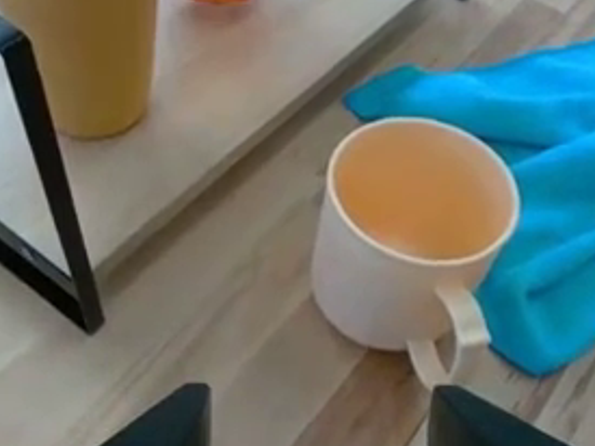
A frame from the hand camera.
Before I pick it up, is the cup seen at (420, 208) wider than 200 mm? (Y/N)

N.

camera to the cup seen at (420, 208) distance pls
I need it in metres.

About 0.367 m.

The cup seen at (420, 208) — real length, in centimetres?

About 11.2 cm.

